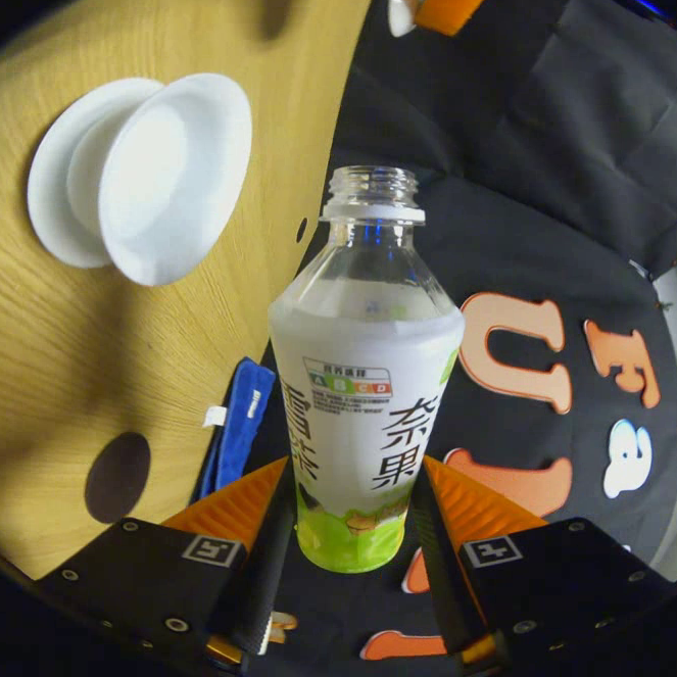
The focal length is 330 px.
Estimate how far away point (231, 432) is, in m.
0.38
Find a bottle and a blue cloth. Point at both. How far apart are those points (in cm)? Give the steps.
Bottle: pixel (365, 318), depth ≈ 7.6 cm
Blue cloth: pixel (251, 382), depth ≈ 44.5 cm
Offset across the image ≈ 18.0 cm
Depth offset = 44.5 - 7.6 = 36.9 cm
Distance = √(offset across the image² + depth offset²) = √(18.0² + 36.9²) = 41.1 cm
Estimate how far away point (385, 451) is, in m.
0.09
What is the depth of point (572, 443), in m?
0.52
